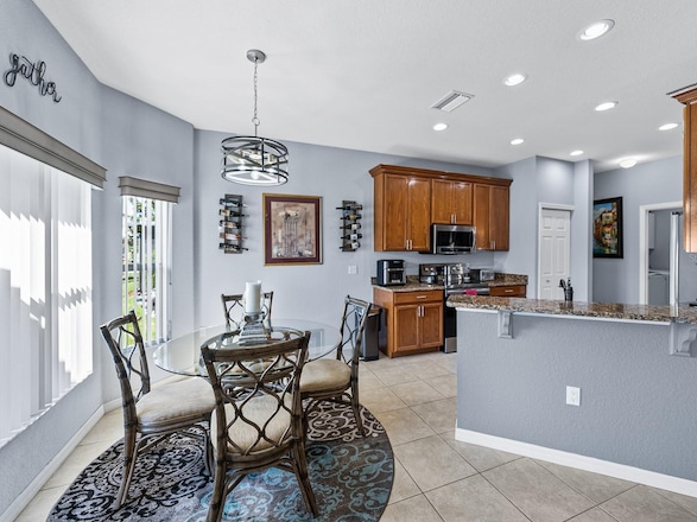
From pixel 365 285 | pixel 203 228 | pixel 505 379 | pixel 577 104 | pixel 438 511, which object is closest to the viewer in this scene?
pixel 438 511

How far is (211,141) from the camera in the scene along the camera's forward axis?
12.3 feet

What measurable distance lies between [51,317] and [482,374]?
294 cm

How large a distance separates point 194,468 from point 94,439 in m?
0.95

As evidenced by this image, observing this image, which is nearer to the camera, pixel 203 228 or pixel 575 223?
pixel 203 228

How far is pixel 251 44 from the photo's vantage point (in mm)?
2115

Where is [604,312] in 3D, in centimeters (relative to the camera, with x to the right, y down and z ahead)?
(151, 30, 184)

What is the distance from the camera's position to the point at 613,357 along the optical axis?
1.92 metres

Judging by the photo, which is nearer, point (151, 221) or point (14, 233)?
point (14, 233)

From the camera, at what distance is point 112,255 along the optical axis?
2798mm

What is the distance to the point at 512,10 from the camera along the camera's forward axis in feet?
5.85

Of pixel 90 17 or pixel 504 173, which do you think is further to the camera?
pixel 504 173

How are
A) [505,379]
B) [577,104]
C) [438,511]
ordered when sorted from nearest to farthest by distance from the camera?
[438,511] < [505,379] < [577,104]

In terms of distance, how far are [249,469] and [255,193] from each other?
3105mm

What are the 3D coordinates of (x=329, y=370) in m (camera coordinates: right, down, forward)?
(-0.14, 0.82, 2.39)

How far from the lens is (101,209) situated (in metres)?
2.71

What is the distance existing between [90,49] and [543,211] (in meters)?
5.44

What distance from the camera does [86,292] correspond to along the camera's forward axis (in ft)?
8.27

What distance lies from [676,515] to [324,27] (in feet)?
11.0

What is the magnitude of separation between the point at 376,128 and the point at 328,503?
3446mm

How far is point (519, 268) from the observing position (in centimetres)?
492

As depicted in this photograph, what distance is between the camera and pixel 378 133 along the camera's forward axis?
12.4 feet

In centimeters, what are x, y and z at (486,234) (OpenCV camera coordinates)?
(217, -43, 493)
